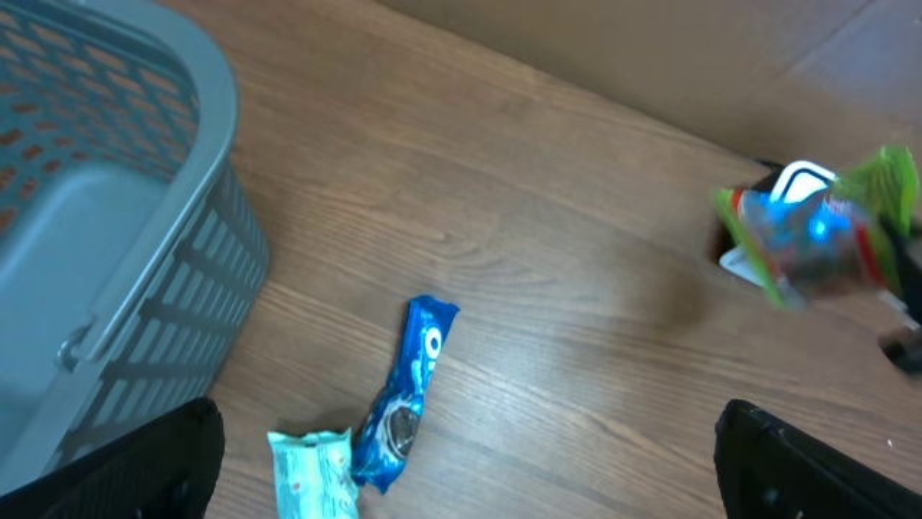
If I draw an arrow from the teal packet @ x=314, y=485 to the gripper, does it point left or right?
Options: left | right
right
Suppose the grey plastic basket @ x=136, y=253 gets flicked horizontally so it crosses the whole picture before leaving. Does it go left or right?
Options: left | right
right
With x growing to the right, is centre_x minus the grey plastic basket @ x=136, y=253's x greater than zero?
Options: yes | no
yes
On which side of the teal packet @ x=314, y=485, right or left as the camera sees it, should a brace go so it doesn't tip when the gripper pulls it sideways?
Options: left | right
right
